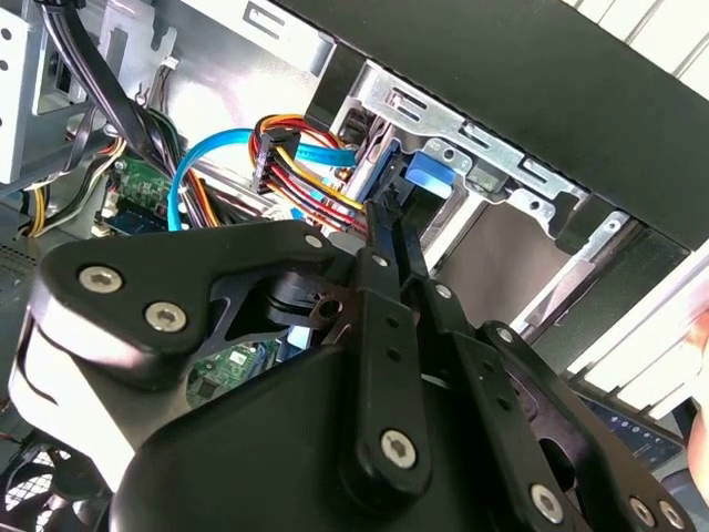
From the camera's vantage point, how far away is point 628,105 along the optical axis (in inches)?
4.81

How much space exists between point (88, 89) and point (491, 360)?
0.190m

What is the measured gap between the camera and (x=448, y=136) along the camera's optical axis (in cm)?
13.5

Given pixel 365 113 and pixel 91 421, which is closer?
pixel 91 421

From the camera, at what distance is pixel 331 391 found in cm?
7.7

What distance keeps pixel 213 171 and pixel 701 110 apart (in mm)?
286

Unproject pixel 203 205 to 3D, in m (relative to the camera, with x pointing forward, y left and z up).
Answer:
(0.264, 0.090, 0.035)

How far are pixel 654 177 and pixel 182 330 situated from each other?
0.138 metres

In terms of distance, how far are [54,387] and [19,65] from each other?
0.408ft

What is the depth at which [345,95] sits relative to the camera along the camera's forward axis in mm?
132

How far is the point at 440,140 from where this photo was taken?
14.5 cm

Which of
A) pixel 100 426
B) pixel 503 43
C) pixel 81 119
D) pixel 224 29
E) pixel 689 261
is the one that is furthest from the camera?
pixel 689 261

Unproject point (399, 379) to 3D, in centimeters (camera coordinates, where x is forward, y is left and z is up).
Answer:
(7.7, -0.8, -2.0)

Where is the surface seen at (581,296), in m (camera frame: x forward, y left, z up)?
(0.153, -0.080, -0.012)

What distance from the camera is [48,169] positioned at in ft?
0.777

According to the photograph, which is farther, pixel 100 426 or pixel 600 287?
pixel 600 287

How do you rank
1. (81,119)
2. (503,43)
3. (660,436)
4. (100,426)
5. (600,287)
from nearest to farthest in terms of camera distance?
(100,426) → (503,43) → (600,287) → (81,119) → (660,436)

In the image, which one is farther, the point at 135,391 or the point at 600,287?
the point at 600,287

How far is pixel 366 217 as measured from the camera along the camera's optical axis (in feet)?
0.496

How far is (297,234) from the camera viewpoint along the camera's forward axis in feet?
0.365

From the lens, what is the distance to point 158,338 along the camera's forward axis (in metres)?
0.067

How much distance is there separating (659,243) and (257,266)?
0.129m

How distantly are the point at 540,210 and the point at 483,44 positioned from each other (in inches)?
2.46
